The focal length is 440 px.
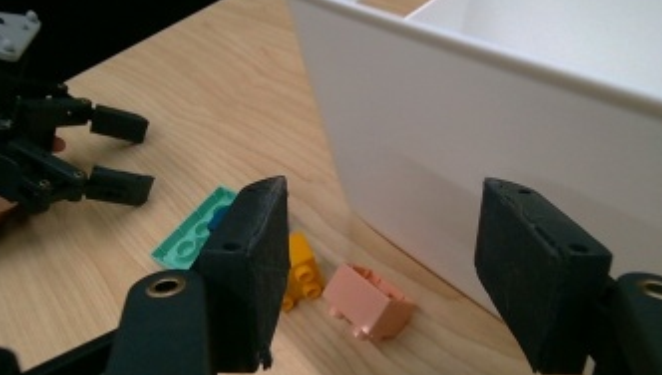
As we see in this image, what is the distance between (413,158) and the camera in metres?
0.165

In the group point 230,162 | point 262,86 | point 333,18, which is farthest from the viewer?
point 262,86

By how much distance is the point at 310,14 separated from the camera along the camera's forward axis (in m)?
0.158

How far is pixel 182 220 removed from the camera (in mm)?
300

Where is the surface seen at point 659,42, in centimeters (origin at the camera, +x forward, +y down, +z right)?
(23.1, -8.0, 18.1)

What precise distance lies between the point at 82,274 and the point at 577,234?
0.296 metres

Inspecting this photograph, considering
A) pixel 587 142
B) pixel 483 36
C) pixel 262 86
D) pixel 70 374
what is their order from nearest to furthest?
pixel 70 374 < pixel 587 142 < pixel 483 36 < pixel 262 86

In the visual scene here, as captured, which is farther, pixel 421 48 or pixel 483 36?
pixel 483 36

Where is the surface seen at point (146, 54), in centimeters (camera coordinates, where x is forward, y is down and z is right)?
(49.2, -14.7, -20.4)

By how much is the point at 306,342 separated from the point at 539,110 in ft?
0.541

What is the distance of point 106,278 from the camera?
0.278m

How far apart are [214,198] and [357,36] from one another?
0.590 feet

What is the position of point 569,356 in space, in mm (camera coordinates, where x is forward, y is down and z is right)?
(74, 30, 42)

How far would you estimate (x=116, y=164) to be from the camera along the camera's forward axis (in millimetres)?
360

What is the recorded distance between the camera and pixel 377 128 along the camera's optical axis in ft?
0.564

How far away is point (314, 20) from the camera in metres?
0.159

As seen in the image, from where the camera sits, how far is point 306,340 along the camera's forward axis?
0.222 meters

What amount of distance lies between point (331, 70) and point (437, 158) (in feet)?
0.181

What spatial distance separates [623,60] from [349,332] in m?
0.224

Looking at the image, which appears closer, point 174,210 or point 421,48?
point 421,48

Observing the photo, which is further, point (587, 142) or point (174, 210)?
point (174, 210)

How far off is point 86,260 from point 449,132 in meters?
0.262

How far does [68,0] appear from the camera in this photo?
2.304ft
